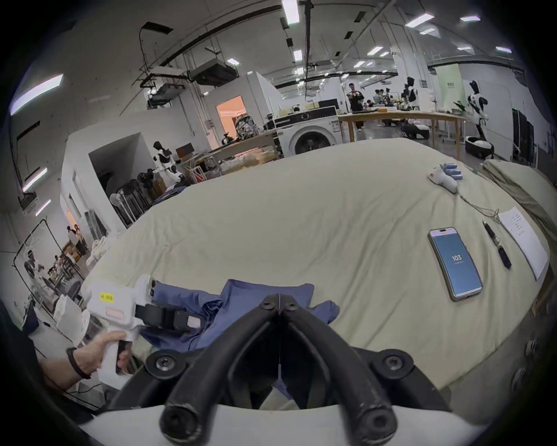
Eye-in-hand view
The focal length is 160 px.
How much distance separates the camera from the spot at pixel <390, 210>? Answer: 13 inches
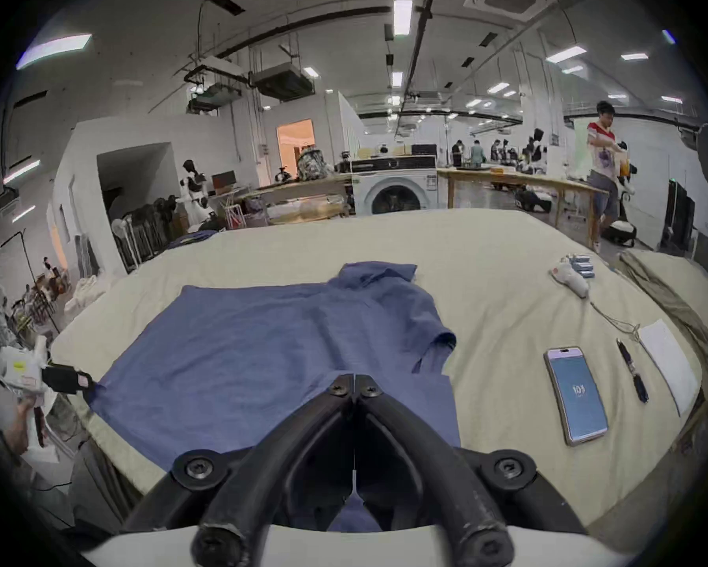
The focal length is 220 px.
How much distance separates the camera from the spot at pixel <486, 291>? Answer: 16 inches
